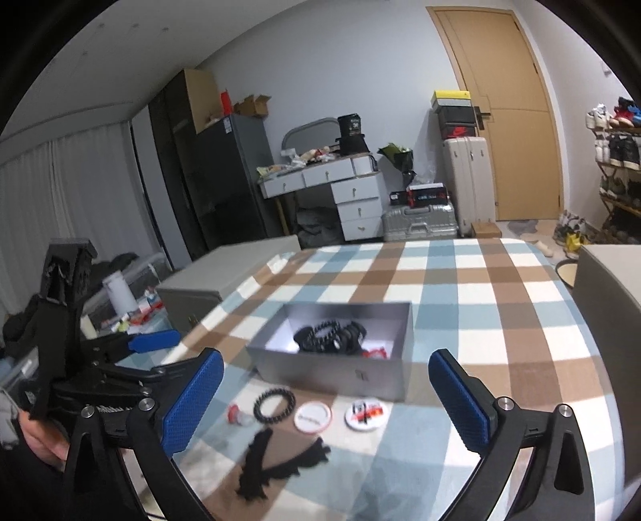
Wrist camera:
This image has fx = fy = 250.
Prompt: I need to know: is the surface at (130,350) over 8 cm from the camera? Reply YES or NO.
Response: YES

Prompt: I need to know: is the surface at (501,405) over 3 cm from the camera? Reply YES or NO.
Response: YES

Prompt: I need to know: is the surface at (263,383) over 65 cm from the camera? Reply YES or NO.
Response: NO

